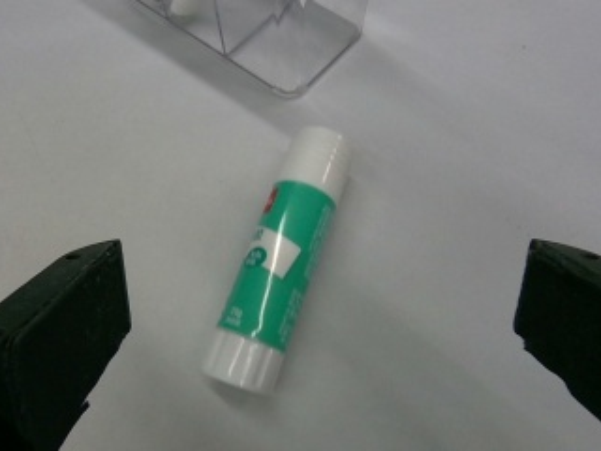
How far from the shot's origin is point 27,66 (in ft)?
0.652

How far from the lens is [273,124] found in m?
0.186

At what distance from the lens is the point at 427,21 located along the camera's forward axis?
0.213 m

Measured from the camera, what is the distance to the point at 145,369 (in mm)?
144

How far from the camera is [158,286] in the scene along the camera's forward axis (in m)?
0.156

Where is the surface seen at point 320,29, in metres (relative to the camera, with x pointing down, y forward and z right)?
(-0.086, 0.179, 0.009)

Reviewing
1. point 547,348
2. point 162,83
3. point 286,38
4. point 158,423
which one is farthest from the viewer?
point 162,83

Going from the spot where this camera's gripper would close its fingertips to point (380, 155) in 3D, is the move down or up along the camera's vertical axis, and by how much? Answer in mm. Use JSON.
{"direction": "up", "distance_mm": 37}

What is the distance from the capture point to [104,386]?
0.141 m

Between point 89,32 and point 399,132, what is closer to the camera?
point 399,132

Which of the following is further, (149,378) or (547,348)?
(149,378)

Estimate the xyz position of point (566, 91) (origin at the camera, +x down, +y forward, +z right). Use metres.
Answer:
(-0.063, 0.196, 0.125)

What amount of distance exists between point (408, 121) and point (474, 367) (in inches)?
4.21

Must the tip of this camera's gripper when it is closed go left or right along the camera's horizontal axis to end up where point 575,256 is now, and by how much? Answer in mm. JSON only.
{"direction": "right", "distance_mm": 47}

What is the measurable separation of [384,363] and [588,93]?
16.1cm

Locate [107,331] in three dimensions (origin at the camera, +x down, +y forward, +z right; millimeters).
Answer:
(22, 81, -39)

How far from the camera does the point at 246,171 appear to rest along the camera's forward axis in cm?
17.6

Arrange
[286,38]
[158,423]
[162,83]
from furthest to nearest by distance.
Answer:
[162,83] → [286,38] → [158,423]

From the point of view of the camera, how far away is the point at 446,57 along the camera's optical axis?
20.3 centimetres

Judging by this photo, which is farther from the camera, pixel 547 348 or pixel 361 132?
pixel 361 132

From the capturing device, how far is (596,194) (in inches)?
6.90

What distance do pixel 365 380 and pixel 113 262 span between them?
99mm

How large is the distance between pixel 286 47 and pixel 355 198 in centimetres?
7.4

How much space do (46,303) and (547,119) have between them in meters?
0.208

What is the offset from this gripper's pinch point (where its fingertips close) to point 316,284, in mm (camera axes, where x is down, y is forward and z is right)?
(16, 45, 2)

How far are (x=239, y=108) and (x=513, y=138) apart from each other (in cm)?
12.5

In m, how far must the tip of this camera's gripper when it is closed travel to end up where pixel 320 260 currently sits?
0.050
